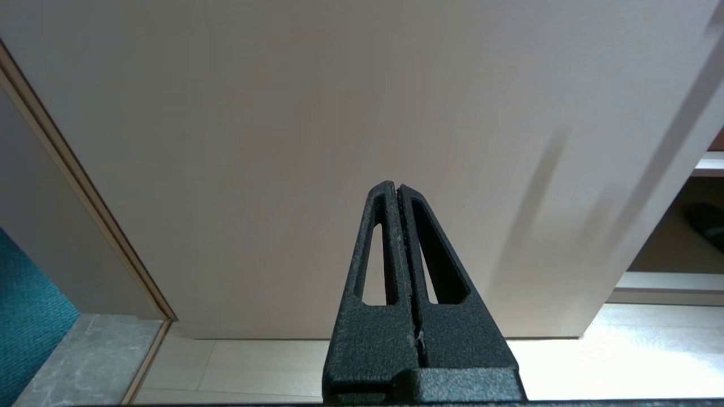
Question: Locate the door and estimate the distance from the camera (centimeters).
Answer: <316, 112>, 50.6 centimetres

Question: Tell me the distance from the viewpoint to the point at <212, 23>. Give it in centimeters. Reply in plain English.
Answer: Close to 43.6 centimetres.

